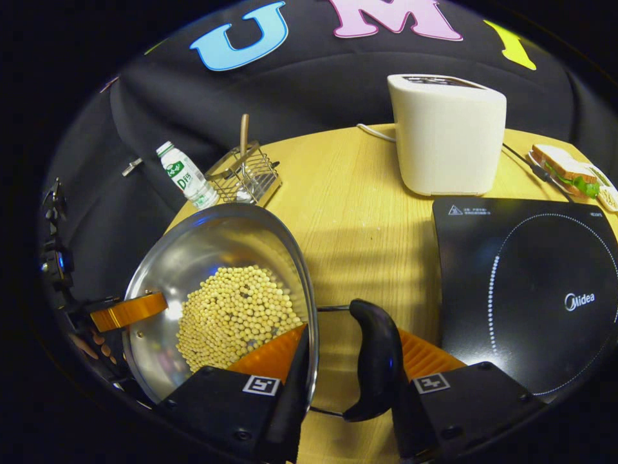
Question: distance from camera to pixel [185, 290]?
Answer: approximately 23.7 cm

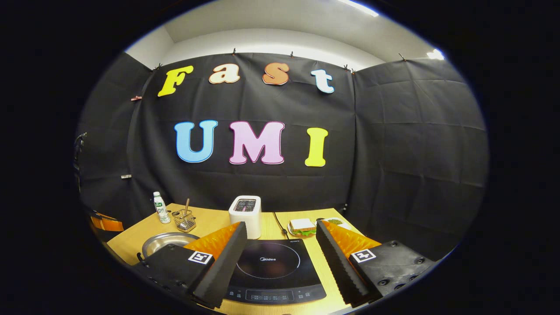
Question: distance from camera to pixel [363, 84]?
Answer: approximately 93.3 cm

